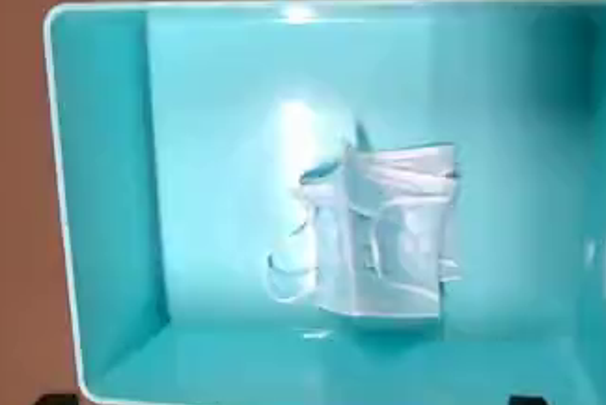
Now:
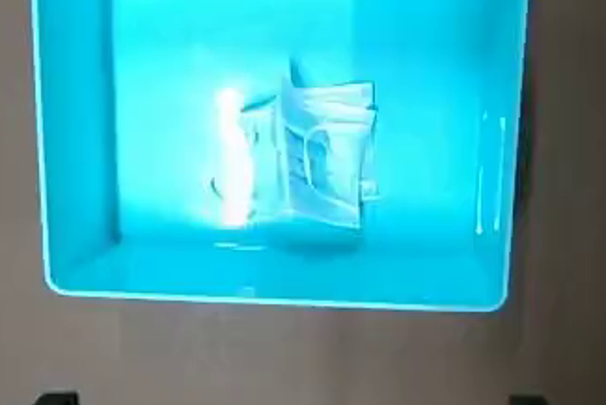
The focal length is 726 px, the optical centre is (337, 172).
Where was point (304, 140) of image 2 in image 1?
[373, 222]
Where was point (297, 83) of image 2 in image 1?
[365, 147]
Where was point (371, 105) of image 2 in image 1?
[453, 172]
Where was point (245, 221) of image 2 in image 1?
[307, 303]
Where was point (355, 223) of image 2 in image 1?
[433, 310]
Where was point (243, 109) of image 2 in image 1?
[303, 178]
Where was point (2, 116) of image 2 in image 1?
[37, 184]
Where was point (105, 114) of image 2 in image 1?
[147, 183]
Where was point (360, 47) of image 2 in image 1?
[441, 104]
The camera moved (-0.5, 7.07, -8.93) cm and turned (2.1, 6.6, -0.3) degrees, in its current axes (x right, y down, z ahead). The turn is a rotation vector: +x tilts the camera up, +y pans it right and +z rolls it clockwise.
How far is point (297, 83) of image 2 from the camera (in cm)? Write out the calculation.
Same point in image 1: (365, 147)
Lens distortion: small
Corrected for the turn = (365, 147) rotated by (-2.1, -6.6, 0.3) degrees = (281, 174)
Shift in y = 174 − 83 = 91 px
Pixels from centre = 174 − 172 = 2 px
Depth = (focal length × move down − pixels from centre × move ahead) / shift = (726 × 7.07 − 2 × (-8.93)) / 91 = (5132.82 − (-17.86)) / 91 = 5150.68 / 91 = 56.6 cm
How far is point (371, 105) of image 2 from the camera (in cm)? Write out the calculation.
Same point in image 1: (453, 172)
Lens distortion: small
Corrected for the turn = (453, 172) rotated by (-2.1, -6.6, 0.3) degrees = (368, 199)
Shift in y = 199 − 105 = 94 px
Pixels from centre = 199 − 172 = 27 px
Depth = (focal length × move down − pixels from centre × move ahead) / shift = (726 × 7.07 − 27 × (-8.93)) / 94 = (5132.82 − (-241.11)) / 94 = 5373.93 / 94 = 57.2 cm
